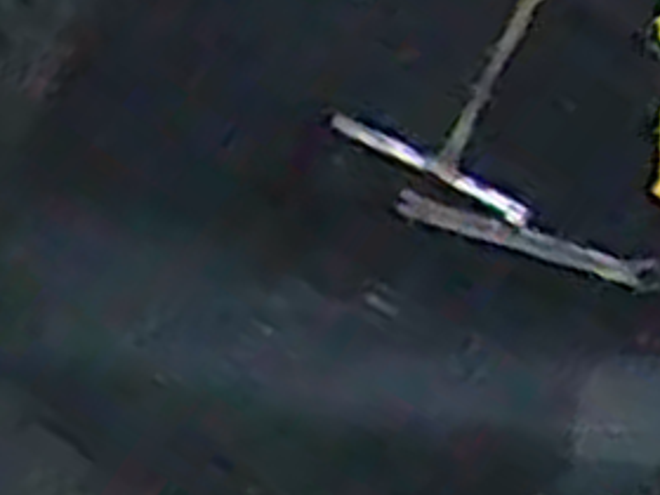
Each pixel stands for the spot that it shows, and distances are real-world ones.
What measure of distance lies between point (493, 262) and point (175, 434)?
24.4 centimetres

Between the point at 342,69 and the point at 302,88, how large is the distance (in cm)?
2.5

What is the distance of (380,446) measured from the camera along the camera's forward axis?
1.018 meters

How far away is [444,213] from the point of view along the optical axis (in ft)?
3.158

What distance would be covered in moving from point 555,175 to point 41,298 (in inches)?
11.88

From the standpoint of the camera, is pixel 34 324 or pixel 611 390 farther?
pixel 34 324

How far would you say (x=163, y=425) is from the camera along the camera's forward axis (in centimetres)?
108.3

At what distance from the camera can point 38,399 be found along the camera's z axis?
1.090 m

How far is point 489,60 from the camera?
100.4 centimetres

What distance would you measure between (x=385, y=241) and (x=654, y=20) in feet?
0.679

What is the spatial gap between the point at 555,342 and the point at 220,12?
10.06 inches

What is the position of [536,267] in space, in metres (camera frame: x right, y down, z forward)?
(0.111, 0.011, 0.956)

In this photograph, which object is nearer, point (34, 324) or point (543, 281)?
point (543, 281)

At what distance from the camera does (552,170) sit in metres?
1.000

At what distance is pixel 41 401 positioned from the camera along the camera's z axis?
1091 mm

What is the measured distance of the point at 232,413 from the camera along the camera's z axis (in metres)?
1.049

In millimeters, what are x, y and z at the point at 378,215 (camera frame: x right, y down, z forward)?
(26, -17, 959)

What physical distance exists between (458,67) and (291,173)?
11.7 cm

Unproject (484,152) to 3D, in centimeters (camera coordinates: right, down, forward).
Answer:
(8.6, -5.4, 99.6)

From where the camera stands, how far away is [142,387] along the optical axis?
1065 millimetres
